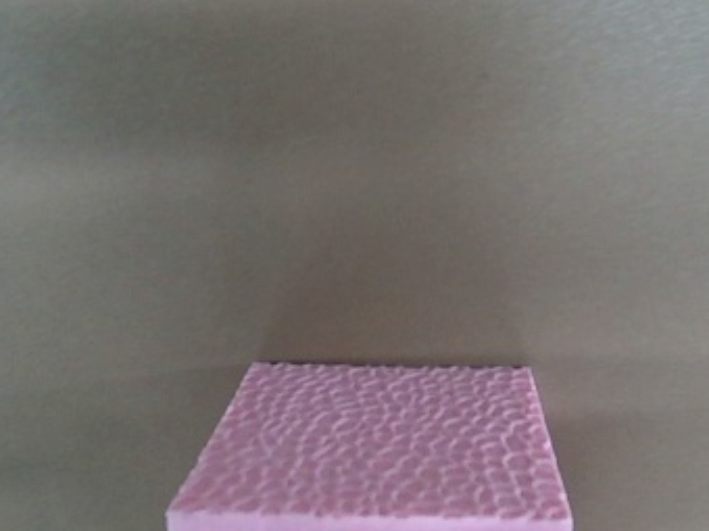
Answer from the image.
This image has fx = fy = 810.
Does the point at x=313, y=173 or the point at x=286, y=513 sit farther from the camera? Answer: point at x=313, y=173
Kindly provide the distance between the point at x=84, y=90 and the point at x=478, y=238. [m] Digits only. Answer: 0.08
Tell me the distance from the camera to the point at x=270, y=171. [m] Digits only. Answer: 0.16
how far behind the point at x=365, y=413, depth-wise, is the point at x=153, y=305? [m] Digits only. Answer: 0.03
